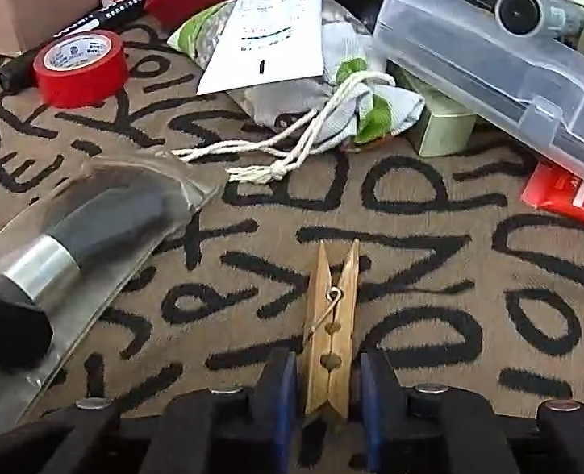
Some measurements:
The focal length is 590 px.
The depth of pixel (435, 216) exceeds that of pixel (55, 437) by one hundred thirty-seven millimetres.
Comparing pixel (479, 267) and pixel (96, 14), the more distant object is pixel (96, 14).
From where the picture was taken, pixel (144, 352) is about one hundred eighty-three millimetres away.
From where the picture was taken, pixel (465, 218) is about two hundred seventeen millimetres away.
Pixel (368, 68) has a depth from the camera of two hundred thirty-three millimetres.
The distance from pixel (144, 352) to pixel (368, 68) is one hundred thirty-seven millimetres.
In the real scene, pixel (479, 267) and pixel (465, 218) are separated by twenty-three millimetres, point to point.
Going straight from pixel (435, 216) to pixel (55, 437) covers one hundred sixty-seven millimetres.
